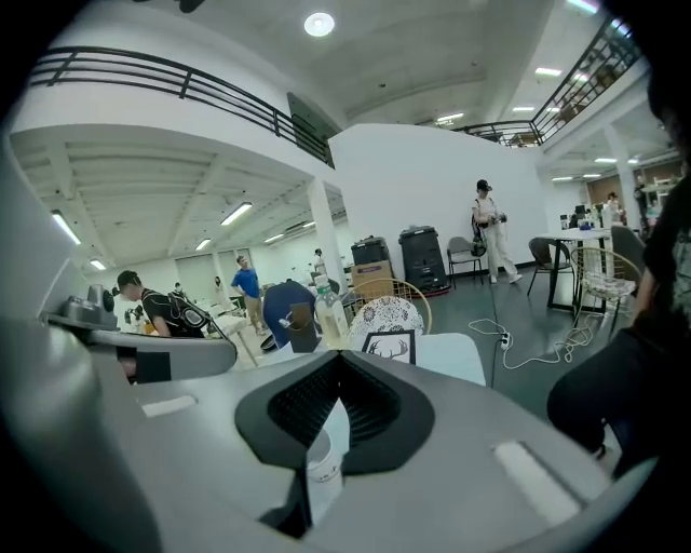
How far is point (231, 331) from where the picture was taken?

163.5 cm

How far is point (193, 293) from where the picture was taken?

413.7 cm

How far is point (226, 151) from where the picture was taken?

132.5 cm

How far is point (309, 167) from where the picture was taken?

241.9 cm

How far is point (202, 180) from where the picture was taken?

176.6 cm

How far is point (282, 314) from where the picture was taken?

107.0 cm

